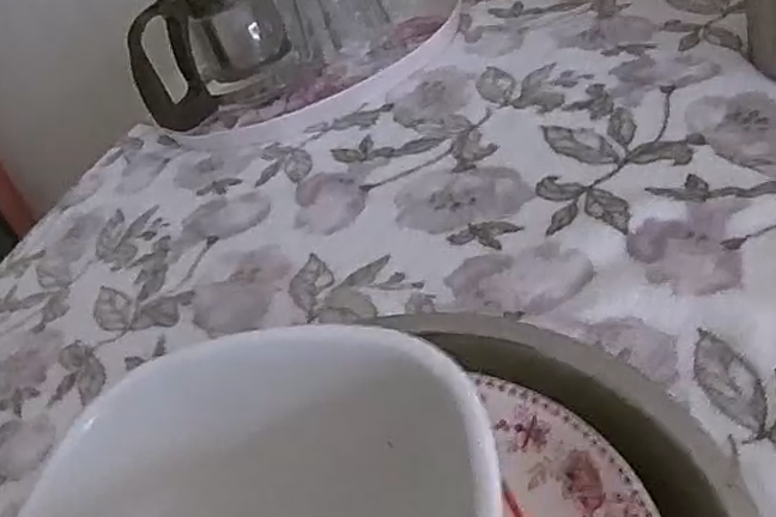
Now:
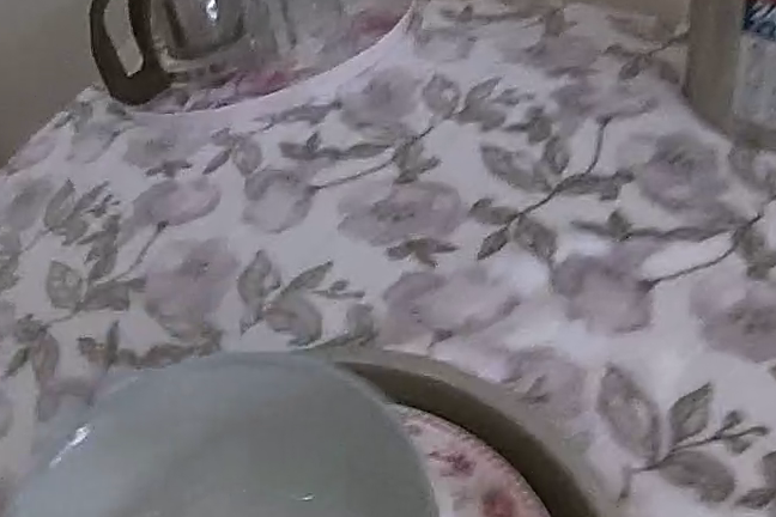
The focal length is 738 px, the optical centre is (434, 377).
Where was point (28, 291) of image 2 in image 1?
[76, 318]
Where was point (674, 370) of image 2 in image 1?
[774, 329]
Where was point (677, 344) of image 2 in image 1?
[773, 301]
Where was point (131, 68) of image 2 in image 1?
[176, 95]
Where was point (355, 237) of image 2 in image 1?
[412, 229]
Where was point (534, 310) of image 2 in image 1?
[612, 280]
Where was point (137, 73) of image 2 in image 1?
[183, 99]
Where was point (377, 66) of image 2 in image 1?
[428, 67]
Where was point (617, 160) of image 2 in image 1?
[687, 125]
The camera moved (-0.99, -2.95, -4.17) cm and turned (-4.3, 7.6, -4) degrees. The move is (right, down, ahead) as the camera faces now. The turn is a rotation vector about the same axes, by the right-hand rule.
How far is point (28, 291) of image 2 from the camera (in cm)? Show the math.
Same point in image 1: (76, 318)
Lens distortion: too large to triangulate
Depth by eye ≈ 43.8 cm
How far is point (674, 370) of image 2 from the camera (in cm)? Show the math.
Same point in image 1: (774, 329)
Lens distortion: too large to triangulate
Depth by eye ≈ 33.2 cm
